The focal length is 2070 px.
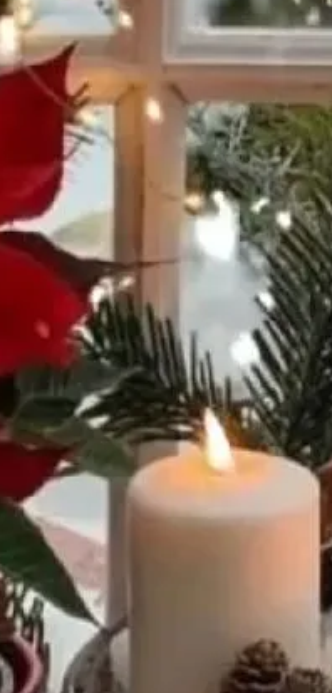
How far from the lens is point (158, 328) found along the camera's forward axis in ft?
3.41

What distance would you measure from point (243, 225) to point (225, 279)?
0.18ft

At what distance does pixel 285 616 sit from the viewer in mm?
775

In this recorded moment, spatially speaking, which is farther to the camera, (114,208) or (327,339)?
(114,208)

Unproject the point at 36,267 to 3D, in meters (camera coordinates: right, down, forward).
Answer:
(-0.05, -0.03, 0.74)

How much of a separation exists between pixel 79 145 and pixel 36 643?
29cm

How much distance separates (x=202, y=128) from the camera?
4.06 feet

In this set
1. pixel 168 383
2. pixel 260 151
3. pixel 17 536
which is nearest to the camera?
pixel 17 536

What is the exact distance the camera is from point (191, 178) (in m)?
1.24

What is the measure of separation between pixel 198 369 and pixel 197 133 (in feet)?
0.79

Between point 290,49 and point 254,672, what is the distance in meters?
0.56

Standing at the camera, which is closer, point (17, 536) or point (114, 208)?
point (17, 536)

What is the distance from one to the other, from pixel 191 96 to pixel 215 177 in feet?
0.16

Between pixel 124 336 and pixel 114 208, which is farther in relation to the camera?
pixel 114 208

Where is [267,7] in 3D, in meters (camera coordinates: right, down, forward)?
(0.06, -0.20, 1.24)

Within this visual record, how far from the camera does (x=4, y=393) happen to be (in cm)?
79

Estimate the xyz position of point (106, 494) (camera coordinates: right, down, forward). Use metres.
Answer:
(-0.04, 0.09, 1.28)

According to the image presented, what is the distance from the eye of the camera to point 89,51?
1223mm

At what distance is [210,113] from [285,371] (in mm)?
268

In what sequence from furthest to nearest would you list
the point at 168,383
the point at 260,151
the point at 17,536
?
1. the point at 260,151
2. the point at 168,383
3. the point at 17,536

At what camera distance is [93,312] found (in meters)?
1.02

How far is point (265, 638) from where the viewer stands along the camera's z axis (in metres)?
0.77

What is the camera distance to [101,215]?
126 cm
